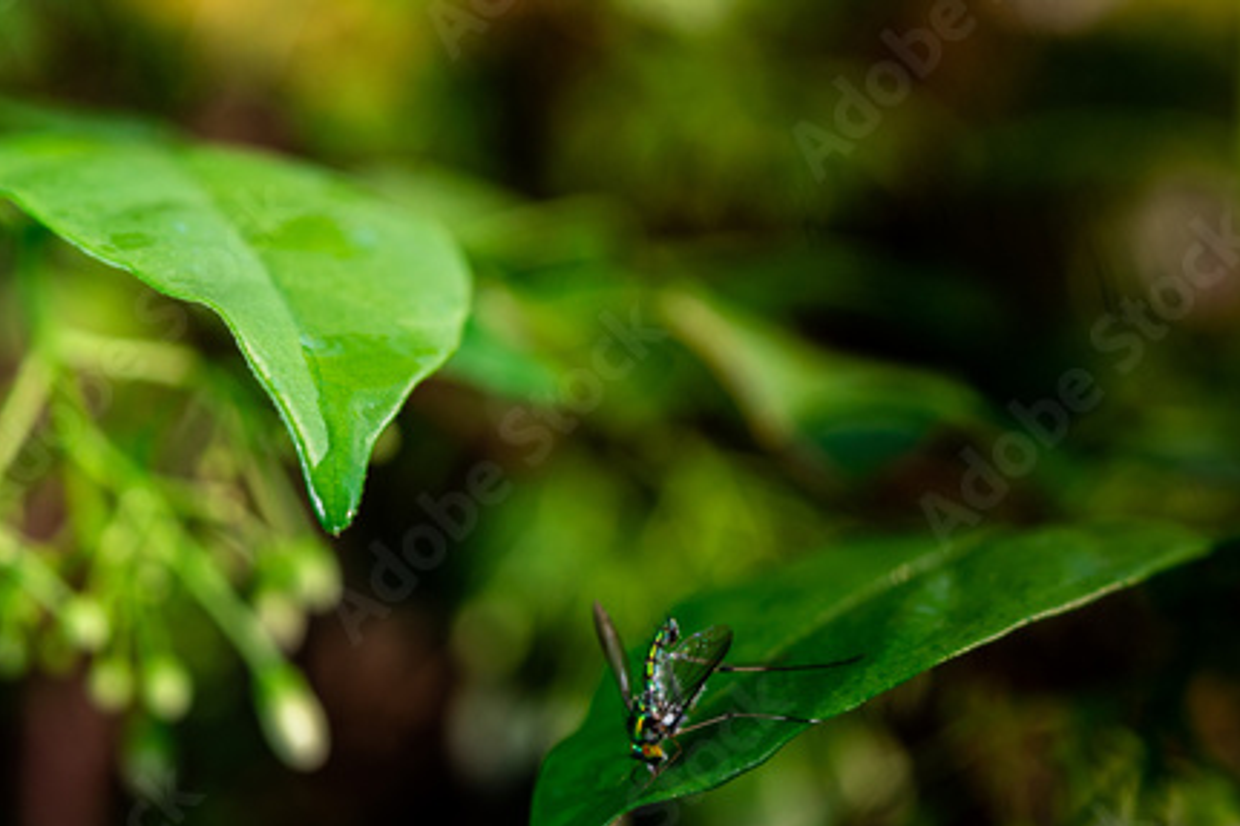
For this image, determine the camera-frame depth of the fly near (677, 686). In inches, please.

2.9 inches

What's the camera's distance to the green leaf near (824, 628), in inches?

2.9 inches

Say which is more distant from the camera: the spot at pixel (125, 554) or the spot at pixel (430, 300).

the spot at pixel (125, 554)

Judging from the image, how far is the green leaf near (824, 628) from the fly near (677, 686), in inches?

0.2 inches

